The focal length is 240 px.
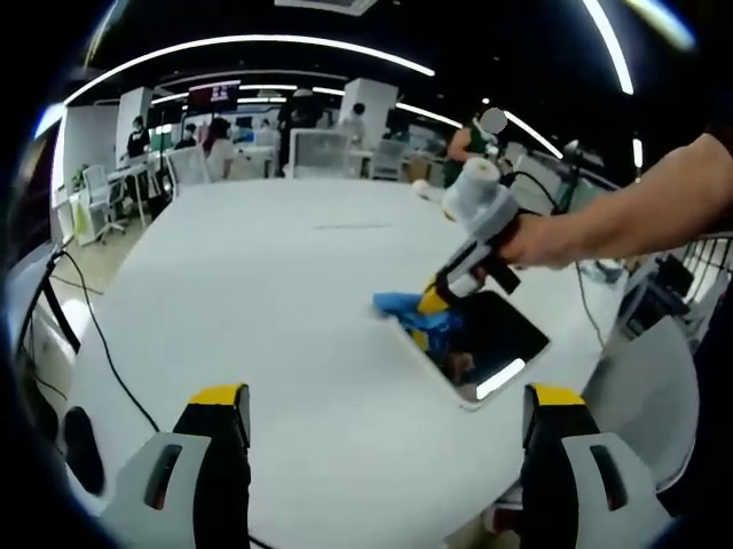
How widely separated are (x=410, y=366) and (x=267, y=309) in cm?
19.5

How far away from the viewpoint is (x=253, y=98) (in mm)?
3565

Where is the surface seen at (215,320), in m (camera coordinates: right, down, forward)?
(-0.208, 0.052, 0.257)

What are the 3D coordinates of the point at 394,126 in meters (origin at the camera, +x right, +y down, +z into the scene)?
(0.288, -2.898, 3.921)

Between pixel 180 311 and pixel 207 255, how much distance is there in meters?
0.16

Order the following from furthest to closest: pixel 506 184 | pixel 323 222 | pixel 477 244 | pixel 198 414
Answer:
pixel 323 222 → pixel 477 244 → pixel 506 184 → pixel 198 414

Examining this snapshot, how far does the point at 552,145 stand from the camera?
4092 mm

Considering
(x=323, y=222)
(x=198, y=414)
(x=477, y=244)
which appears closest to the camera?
(x=198, y=414)

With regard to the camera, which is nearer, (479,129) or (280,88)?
(479,129)

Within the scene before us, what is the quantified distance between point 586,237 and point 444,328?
20.8 centimetres

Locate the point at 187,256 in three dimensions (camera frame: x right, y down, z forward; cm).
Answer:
(-36.5, -4.5, 35.5)

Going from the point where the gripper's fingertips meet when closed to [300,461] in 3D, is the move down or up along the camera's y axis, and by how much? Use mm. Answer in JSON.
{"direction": "down", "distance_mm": 99}

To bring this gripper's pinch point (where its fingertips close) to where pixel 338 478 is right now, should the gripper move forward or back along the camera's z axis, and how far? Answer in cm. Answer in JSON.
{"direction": "forward", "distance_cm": 2.2}

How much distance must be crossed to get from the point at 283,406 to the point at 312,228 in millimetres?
423

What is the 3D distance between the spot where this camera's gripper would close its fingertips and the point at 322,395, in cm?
12.0

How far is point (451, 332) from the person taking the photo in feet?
1.01

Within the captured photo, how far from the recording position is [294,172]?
5.427ft

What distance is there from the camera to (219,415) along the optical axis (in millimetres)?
68

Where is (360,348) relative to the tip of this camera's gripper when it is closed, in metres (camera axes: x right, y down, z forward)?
(-0.019, 0.028, 0.149)

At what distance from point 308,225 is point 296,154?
4.521 ft

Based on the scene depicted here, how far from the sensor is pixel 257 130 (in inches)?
139.14

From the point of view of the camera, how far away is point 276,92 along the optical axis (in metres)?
3.67

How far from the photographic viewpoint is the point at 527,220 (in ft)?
0.74

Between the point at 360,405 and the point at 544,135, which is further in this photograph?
the point at 544,135

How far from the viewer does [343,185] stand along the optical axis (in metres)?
0.97

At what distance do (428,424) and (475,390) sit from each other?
0.07 metres

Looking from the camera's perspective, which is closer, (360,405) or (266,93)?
(360,405)
